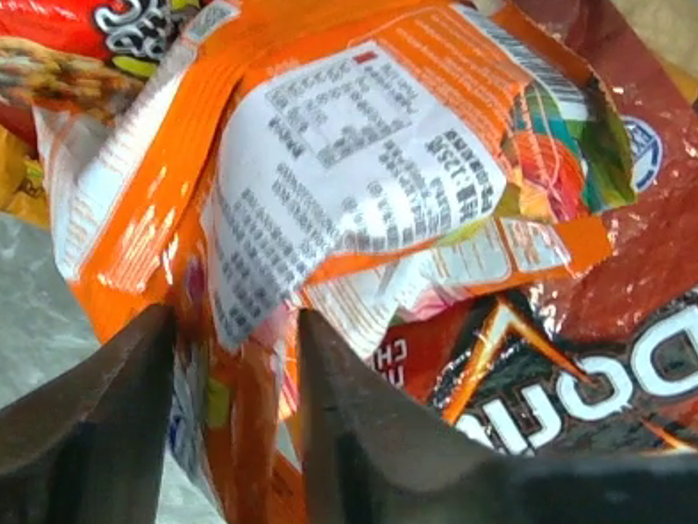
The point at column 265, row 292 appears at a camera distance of 5 inches.
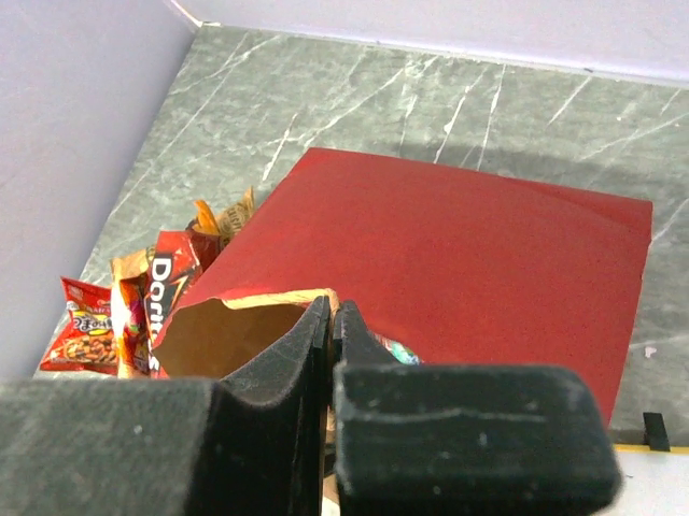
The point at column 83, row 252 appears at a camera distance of 29 inches.
